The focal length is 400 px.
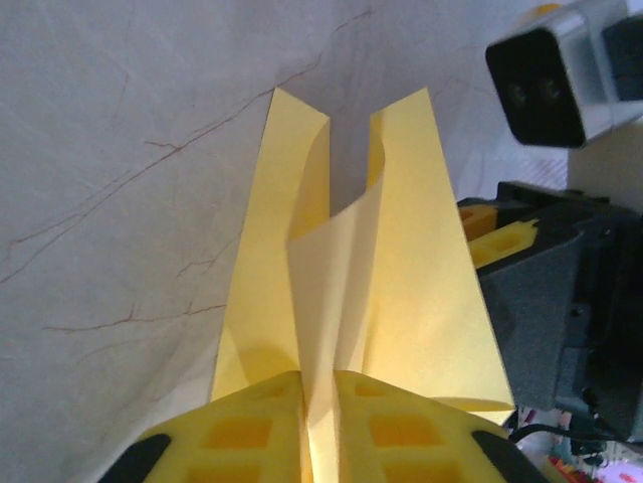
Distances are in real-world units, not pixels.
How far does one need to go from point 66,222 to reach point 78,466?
0.051m

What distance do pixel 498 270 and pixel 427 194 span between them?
2.9cm

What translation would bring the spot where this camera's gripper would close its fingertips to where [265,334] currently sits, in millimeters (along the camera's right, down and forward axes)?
(-15, -9, 21)

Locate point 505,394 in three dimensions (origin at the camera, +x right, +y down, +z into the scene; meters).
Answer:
(0.056, 0.044, 0.115)

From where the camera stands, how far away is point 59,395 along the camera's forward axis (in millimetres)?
77

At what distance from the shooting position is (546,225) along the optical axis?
0.124m

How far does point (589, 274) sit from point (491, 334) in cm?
4.4

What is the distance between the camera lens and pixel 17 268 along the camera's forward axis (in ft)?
0.229

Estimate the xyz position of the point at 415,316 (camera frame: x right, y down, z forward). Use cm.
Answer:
(2.9, 2.2, 11.7)

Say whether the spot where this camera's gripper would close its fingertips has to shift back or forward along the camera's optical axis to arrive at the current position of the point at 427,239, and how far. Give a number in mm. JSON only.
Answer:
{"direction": "forward", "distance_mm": 21}

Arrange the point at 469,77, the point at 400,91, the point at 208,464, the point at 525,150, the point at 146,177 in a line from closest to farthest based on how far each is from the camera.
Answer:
the point at 208,464 → the point at 146,177 → the point at 400,91 → the point at 469,77 → the point at 525,150

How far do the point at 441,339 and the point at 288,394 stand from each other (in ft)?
0.186

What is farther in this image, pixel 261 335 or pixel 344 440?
pixel 261 335

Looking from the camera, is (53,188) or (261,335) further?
(261,335)

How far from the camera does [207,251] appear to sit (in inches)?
3.97

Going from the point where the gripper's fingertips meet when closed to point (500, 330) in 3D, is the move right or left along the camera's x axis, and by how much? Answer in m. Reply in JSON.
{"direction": "right", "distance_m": 0.054}

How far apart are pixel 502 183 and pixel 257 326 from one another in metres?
0.132

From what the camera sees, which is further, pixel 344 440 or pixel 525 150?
pixel 525 150

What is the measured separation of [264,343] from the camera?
0.114 meters

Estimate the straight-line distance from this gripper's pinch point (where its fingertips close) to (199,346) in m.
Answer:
0.033

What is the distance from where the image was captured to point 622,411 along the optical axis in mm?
123

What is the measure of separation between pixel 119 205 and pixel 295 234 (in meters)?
0.053

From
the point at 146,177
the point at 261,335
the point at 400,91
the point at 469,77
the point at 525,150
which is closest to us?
the point at 146,177

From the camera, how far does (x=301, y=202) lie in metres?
0.124

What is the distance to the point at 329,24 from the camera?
5.02 inches

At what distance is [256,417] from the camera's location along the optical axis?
0.071m

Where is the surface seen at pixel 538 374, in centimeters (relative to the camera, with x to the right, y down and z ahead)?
(7.0, 4.2, 12.4)
